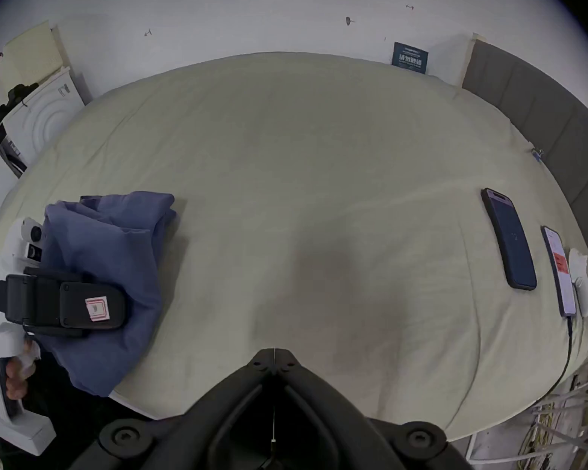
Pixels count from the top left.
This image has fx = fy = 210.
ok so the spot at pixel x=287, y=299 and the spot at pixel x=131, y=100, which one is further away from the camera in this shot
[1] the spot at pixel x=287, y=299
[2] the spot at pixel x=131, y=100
2
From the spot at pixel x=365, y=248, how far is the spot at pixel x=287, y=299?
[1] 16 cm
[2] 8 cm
2
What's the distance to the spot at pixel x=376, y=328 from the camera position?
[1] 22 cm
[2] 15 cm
2
